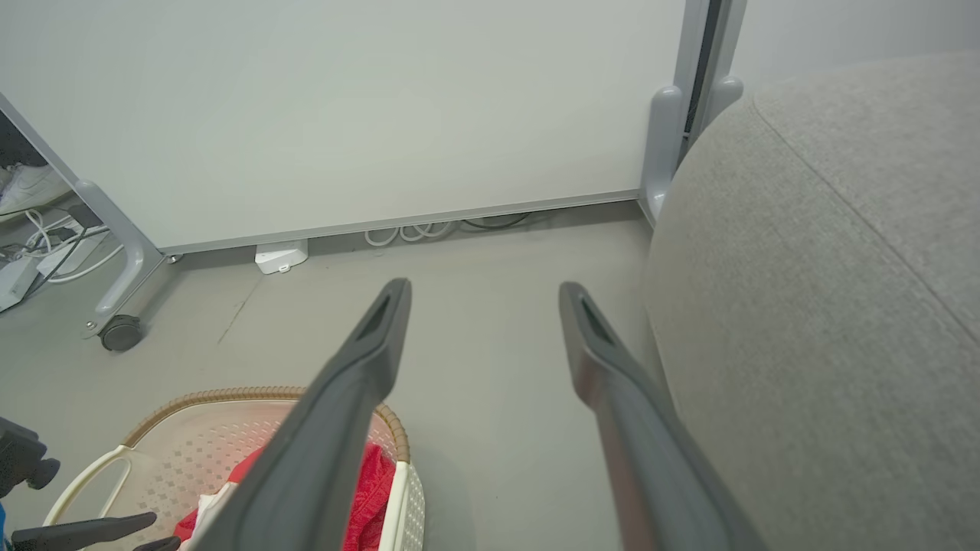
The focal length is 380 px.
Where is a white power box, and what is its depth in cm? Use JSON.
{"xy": [282, 256], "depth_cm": 73.0}
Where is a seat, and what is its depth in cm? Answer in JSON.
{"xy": [826, 268], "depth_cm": 16.6}
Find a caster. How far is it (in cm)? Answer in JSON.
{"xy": [121, 333], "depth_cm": 63.5}
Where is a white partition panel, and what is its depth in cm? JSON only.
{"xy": [344, 114], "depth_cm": 53.4}
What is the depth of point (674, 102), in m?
0.51
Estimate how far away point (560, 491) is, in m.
0.40
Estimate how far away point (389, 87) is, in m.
0.51
